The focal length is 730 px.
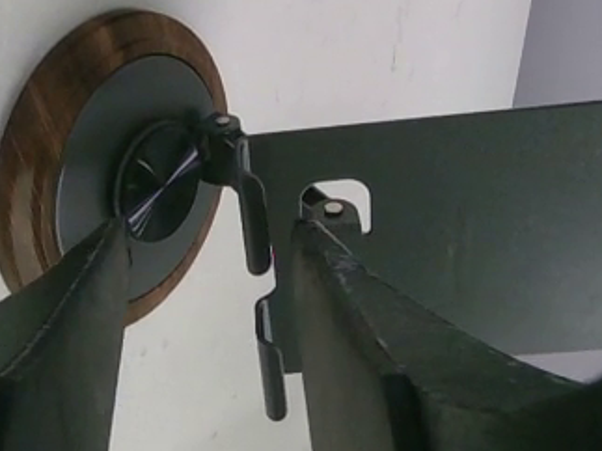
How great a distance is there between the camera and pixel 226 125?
0.218 metres

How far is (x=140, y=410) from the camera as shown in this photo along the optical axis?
25.4 centimetres

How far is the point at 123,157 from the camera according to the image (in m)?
0.192

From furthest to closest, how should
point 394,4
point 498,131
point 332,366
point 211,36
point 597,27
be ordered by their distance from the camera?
point 597,27
point 394,4
point 211,36
point 498,131
point 332,366

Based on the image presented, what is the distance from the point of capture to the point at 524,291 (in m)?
0.167

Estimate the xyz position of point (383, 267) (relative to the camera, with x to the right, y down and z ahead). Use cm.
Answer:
(1.7, 0.9, 16.1)

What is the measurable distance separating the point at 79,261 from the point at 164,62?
0.106m

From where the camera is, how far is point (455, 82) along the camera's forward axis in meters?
0.503

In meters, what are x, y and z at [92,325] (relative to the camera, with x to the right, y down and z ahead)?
(-0.029, 0.014, 0.102)

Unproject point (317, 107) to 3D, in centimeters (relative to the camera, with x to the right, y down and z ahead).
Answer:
(0.7, -5.2, 32.1)

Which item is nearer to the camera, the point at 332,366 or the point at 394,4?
the point at 332,366

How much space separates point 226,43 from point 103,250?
14.2 centimetres

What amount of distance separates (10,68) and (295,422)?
0.857ft

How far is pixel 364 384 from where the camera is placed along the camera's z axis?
0.072m

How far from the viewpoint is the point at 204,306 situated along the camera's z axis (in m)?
0.274

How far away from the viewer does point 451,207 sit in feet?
0.516

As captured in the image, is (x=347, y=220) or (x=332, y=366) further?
(x=347, y=220)

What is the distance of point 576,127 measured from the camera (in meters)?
0.151

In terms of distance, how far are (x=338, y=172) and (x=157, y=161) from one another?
6.6cm

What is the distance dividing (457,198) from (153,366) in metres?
0.139

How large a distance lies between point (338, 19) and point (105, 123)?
0.164 m

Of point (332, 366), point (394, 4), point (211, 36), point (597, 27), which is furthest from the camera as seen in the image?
point (597, 27)

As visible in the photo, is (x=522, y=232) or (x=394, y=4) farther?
(x=394, y=4)
